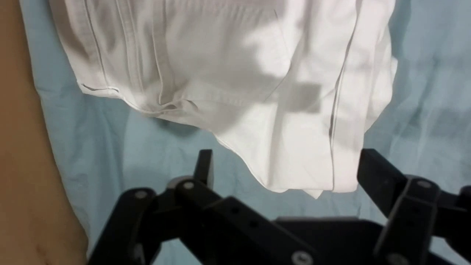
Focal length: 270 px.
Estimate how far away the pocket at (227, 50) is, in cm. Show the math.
Real span: about 14.6 cm
Opposite edges: (155, 52), (286, 49)
Span in pixels = sqrt((286 - 155)^2 + (52 - 49)^2) = 131 px
Depth = focal length * real span / span in pixels = 270 * 14.6 / 131 = 30.1 cm
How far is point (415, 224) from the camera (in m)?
0.085
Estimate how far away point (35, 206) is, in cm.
39.0
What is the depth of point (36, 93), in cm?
34.3
